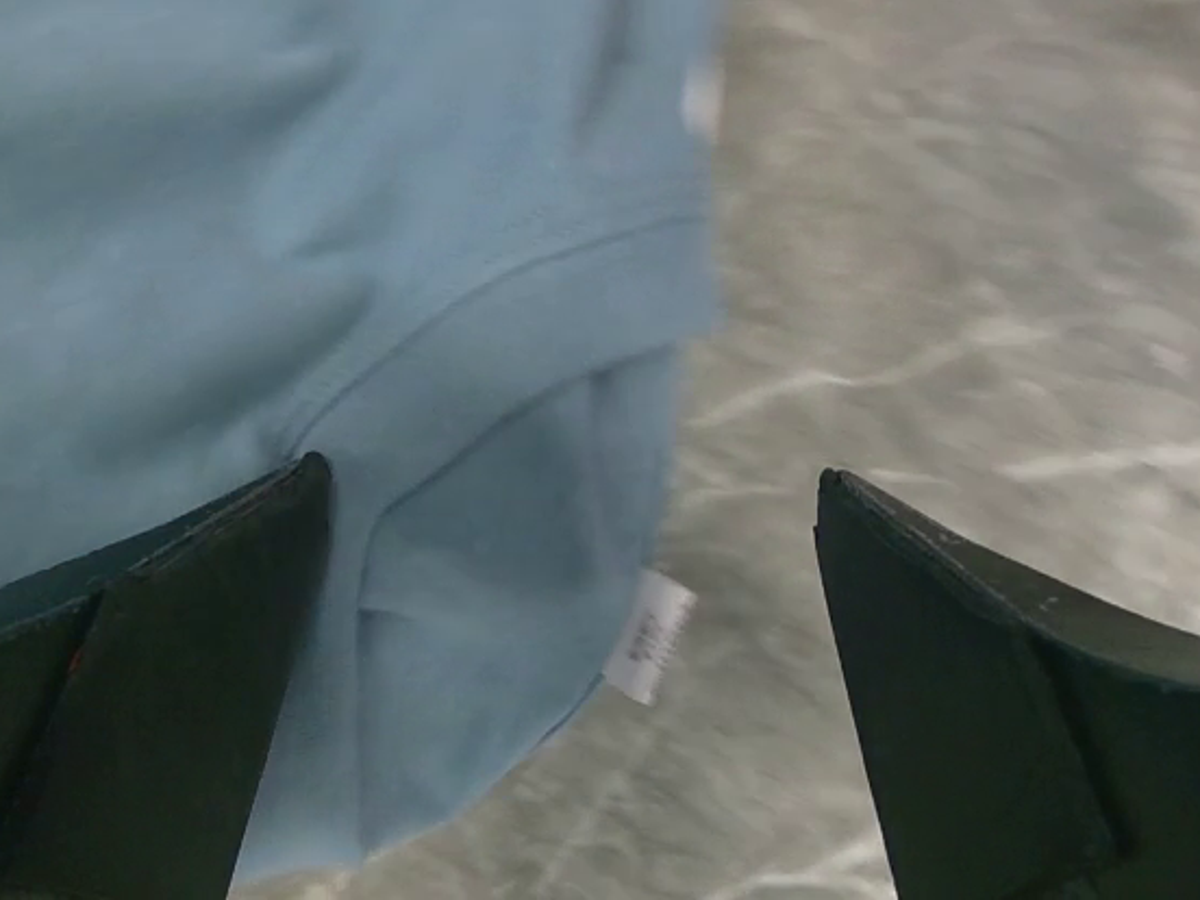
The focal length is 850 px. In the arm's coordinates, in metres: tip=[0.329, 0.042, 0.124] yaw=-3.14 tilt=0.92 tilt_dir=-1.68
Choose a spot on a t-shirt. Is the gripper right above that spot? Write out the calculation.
T-shirt: at (305, 155)
Where the gripper would land: (535, 453)
Error right in the picture ≈ -0.059 m
Error up in the picture ≈ 0.073 m
Picture right, in the arm's axes = (cos(yaw), sin(yaw)) = (cos(-3.14), sin(-3.14)) = (-1.000, -0.002)
Picture up, in the arm's axes = (-sin(yaw), cos(yaw)) = (0.002, -1.000)
Move = error right · picture right + error up · picture up = -0.059 · (-1.000, -0.002) + 0.073 · (0.002, -1.000) = (0.059, -0.073) m
Target = tip + move = (0.329, 0.042) + (0.059, -0.073) = (0.388, -0.031) m
Length of the move = √(0.059² + (-0.073)²) = 0.094 m
Lined up (within 0.02 m)? 0.094 ≥ 0.02, so no
